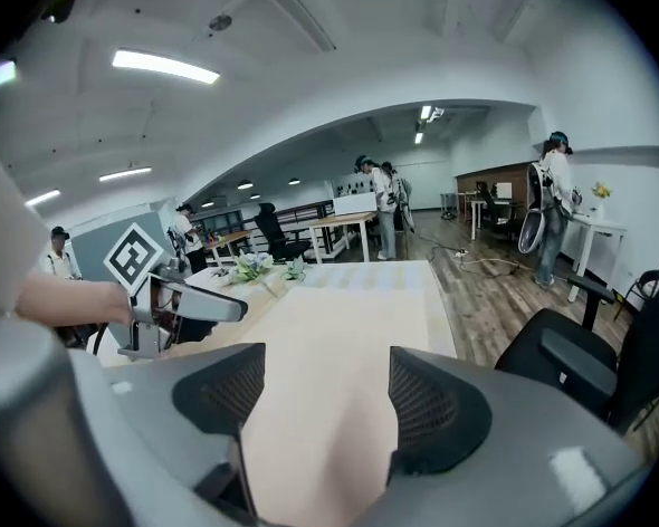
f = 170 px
Operator: Say how much deeper the surface at x=183, y=210 sits than the surface at x=364, y=114. Answer in m.
Robot: Close to 0.47 m.
Operator: Compared with the surface at x=401, y=231, is the surface at x=382, y=232 closer to the camera? Write 1 for yes and 0 for no.
Robot: 1
Operator: What is the depth value of the surface at x=483, y=256, in m?
Robot: Maybe 1.89 m.
Operator: Could you work out the distance between the surface at x=238, y=121 and the surface at x=382, y=232, in m?
Robot: The distance is about 3.33 m.
